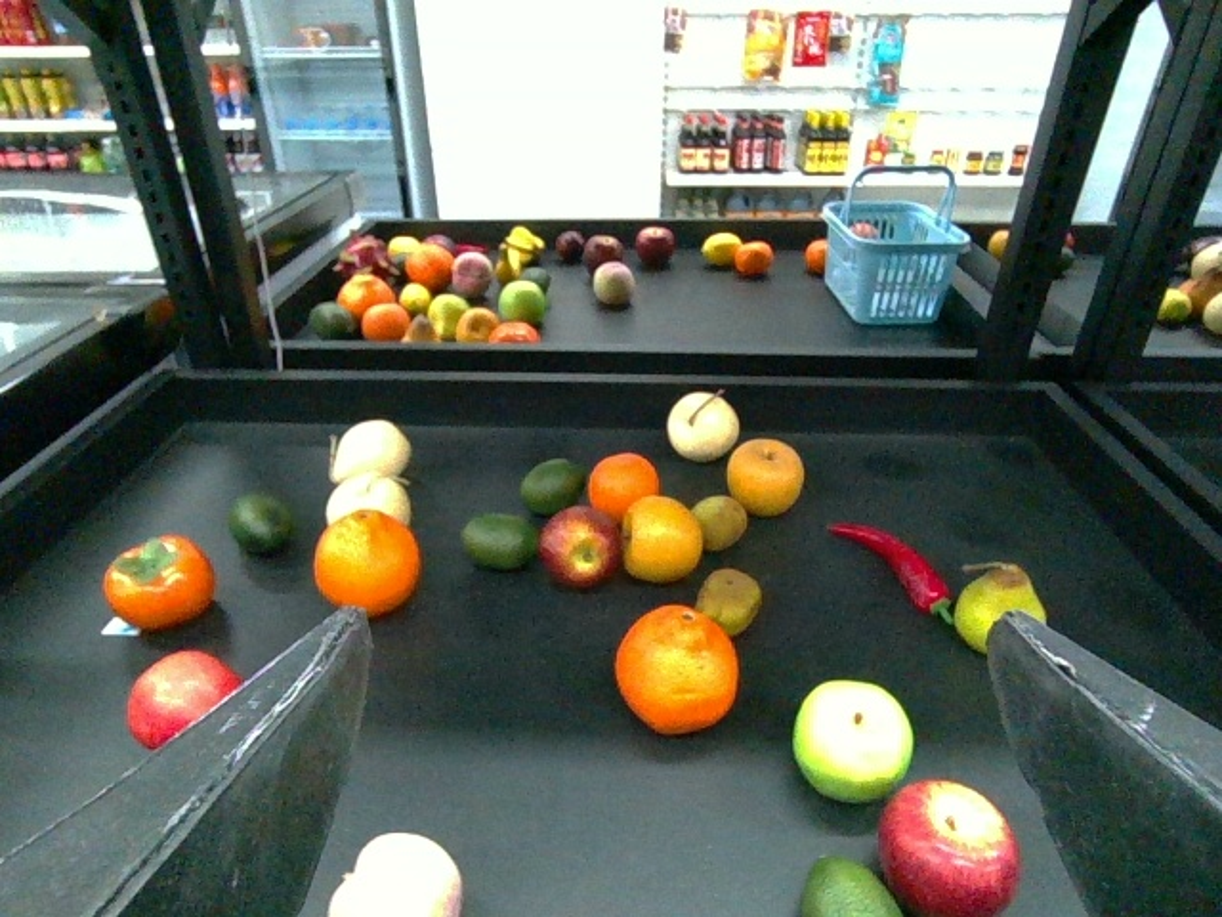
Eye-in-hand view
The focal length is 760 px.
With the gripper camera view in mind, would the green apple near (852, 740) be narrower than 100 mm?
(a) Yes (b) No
a
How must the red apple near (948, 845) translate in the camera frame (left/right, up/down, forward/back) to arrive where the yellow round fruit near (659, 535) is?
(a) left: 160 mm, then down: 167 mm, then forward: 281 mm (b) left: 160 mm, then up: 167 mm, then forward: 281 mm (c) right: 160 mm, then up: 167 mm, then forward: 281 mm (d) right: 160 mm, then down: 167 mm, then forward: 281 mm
b
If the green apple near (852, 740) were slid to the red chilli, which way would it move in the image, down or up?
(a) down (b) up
b
